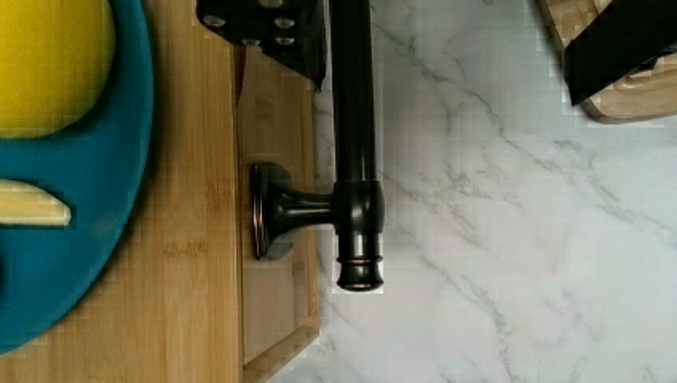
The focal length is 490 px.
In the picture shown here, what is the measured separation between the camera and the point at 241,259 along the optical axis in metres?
0.230

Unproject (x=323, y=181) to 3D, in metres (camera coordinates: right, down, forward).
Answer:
(-0.016, -0.004, 0.350)

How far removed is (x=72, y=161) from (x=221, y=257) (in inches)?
3.43

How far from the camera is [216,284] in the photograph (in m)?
0.224

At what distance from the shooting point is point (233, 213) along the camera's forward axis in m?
0.224

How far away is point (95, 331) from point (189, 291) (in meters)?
0.054

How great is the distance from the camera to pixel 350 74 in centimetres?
25.4

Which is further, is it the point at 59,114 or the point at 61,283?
the point at 61,283

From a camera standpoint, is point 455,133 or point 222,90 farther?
point 455,133

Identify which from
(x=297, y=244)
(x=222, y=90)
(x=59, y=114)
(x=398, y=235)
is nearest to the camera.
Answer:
(x=59, y=114)

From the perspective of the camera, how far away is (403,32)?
33.8 cm

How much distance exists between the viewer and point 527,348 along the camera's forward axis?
314 mm

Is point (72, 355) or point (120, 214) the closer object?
point (120, 214)

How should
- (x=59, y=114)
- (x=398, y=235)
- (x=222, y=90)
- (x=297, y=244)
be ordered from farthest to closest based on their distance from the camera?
(x=398, y=235) > (x=297, y=244) > (x=222, y=90) > (x=59, y=114)

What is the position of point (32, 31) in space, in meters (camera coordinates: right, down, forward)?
(-0.111, -0.055, 0.175)

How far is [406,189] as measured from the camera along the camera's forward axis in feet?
1.101

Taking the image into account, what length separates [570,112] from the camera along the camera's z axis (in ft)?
1.021

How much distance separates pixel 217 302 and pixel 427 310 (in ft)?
0.517

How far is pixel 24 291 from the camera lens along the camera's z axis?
0.238m

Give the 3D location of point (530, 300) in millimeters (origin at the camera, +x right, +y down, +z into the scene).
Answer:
(118, 73, 315)

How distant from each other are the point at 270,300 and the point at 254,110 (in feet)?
0.332

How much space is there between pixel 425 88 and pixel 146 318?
22.0cm

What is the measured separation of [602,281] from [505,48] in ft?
0.522
